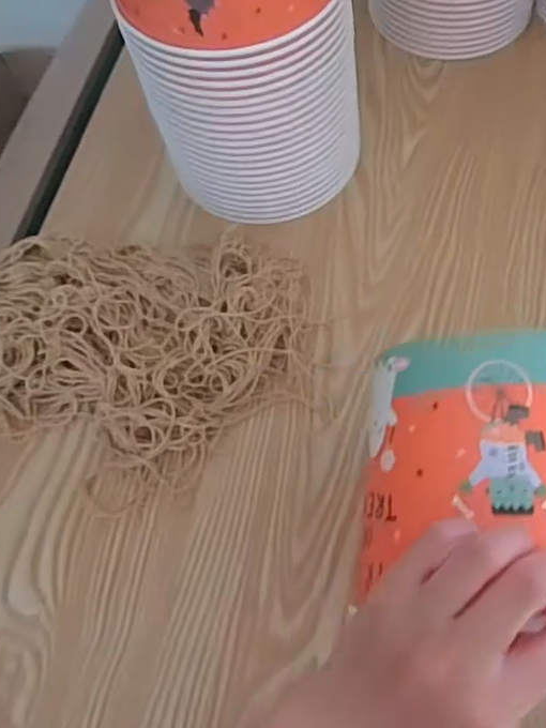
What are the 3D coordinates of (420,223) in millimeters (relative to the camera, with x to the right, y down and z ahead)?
(125, -119, 572)

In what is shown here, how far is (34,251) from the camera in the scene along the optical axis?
559mm

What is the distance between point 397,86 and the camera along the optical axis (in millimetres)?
643

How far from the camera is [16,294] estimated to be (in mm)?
531

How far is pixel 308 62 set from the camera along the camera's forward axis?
1.720 feet

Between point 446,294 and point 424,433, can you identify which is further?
point 446,294

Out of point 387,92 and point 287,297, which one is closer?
point 287,297

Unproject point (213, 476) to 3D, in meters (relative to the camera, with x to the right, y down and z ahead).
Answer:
(-0.038, 0.078, 0.503)

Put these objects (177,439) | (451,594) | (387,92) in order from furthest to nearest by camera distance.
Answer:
(387,92) > (177,439) > (451,594)

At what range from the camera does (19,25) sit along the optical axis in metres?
1.173

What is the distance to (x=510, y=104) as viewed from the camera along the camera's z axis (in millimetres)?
613

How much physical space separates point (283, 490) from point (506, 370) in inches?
8.56

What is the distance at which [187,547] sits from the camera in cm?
48.7

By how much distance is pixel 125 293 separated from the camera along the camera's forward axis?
1.754 feet

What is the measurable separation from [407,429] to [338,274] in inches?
9.77

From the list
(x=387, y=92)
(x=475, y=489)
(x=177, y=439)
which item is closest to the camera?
(x=475, y=489)

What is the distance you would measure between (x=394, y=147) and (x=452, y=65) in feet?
0.374

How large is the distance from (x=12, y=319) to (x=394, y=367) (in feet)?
0.974

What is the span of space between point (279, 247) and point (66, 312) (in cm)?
17.2

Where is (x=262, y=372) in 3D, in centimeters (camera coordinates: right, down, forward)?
(-0.5, 0.5, 51.8)

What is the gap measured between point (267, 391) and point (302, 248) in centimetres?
13.1

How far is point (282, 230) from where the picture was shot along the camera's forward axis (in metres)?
0.588

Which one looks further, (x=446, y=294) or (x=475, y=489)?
(x=446, y=294)
